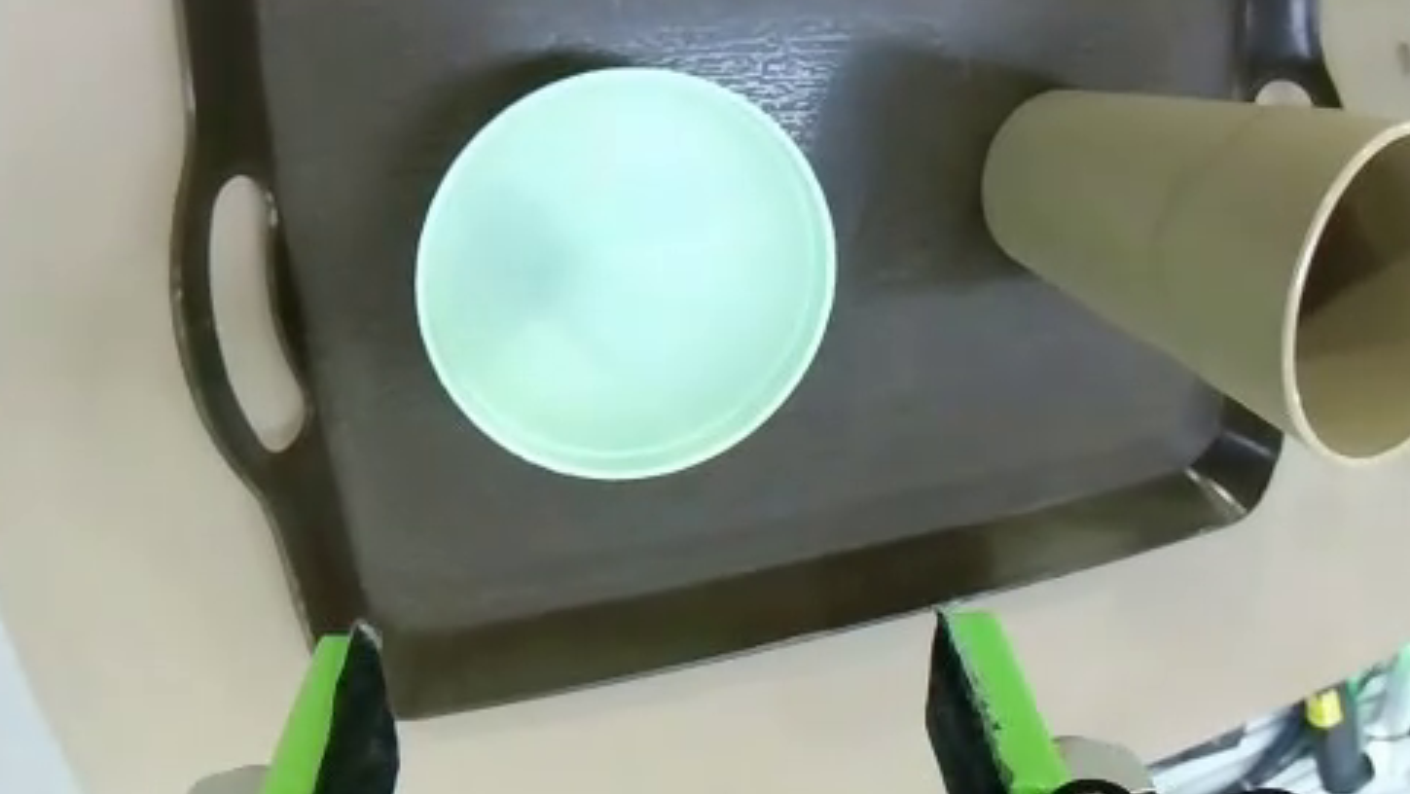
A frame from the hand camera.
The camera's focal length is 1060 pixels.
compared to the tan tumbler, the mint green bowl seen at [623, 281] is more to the left in this shot.
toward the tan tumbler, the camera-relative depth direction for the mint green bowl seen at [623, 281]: closer
